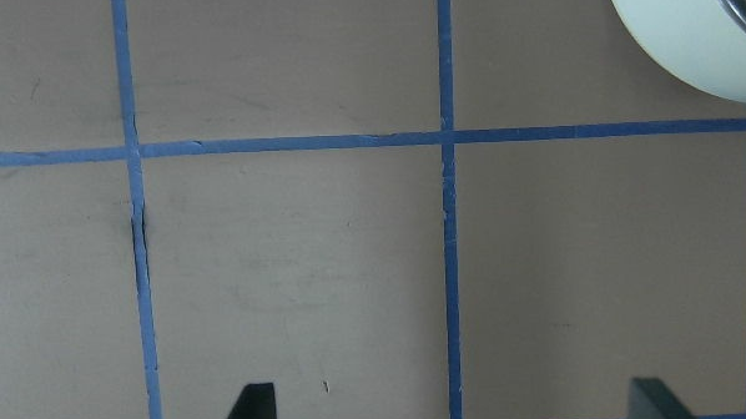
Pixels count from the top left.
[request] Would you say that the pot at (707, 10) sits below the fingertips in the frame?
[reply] No.
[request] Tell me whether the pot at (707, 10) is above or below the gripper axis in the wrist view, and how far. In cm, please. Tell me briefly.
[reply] Move 13.7cm up.
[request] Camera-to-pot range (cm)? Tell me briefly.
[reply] Roughly 31.6cm.
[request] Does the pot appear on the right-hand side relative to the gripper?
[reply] Yes.
